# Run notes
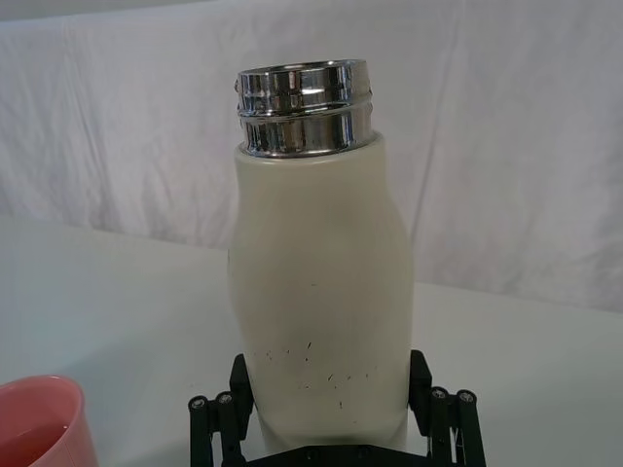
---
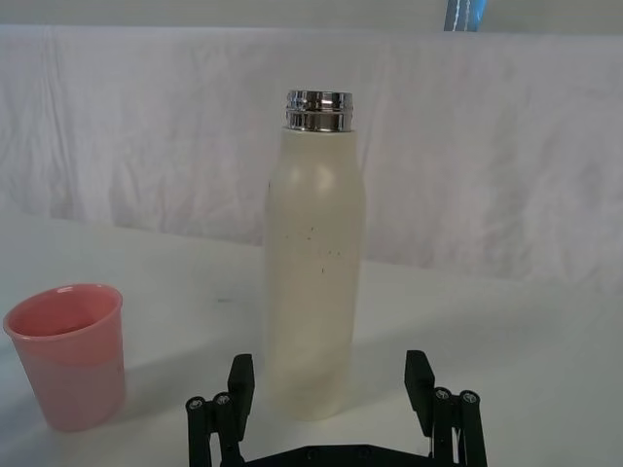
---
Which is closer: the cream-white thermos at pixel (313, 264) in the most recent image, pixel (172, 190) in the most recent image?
the cream-white thermos at pixel (313, 264) in the most recent image

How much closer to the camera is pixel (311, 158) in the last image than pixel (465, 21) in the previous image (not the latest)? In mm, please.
164mm

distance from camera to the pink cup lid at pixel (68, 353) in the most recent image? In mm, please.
233mm

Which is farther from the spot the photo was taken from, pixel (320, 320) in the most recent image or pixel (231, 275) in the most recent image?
pixel (231, 275) in the most recent image

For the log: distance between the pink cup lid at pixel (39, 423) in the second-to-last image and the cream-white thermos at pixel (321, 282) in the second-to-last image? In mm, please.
208mm

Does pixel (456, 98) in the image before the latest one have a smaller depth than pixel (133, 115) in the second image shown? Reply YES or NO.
YES

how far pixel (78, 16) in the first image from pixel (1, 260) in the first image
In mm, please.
362mm

